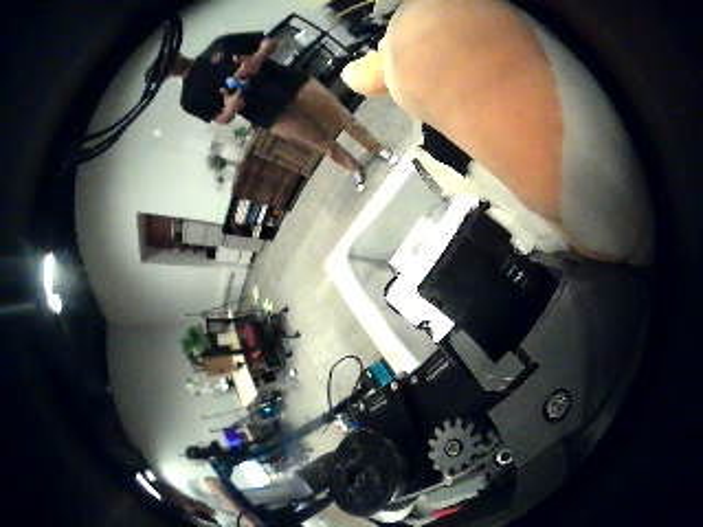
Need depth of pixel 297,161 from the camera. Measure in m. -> Maybe 1.737 meters.
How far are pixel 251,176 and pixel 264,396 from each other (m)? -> Roughly 3.332 meters in a straight line.
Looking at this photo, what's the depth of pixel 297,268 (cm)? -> It's roughly 197.5 centimeters from the lens.
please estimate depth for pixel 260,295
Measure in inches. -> Maybe 106.9 inches.
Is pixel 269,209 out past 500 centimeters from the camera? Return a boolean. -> False
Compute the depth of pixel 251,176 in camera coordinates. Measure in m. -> Its depth is about 1.638 meters.
